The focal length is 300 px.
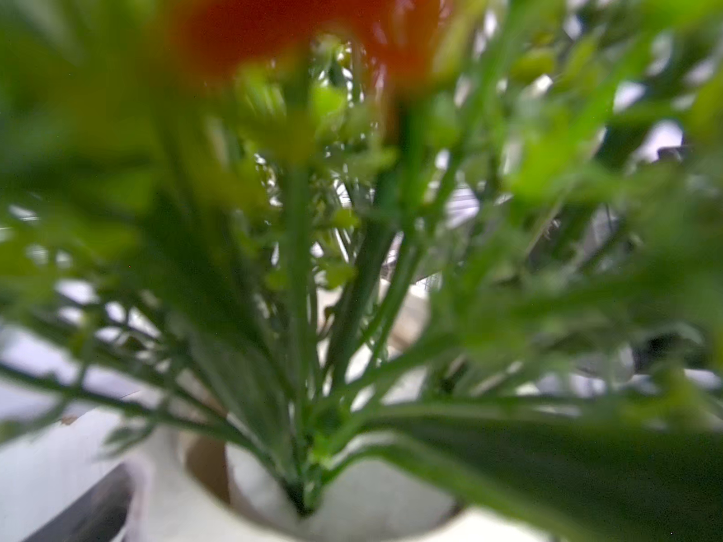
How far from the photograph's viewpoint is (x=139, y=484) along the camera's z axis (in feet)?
0.226

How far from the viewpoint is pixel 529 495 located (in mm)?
70

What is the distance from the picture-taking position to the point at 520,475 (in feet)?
0.237

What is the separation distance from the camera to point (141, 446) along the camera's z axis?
11.8 centimetres

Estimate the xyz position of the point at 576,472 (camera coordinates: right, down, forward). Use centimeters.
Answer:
(4.6, 4.1, 6.9)

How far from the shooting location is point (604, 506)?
0.064m

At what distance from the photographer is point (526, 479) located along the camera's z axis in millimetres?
71

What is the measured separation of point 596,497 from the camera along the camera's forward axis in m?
0.065

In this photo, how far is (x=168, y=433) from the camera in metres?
0.119

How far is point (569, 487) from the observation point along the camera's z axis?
0.230 feet
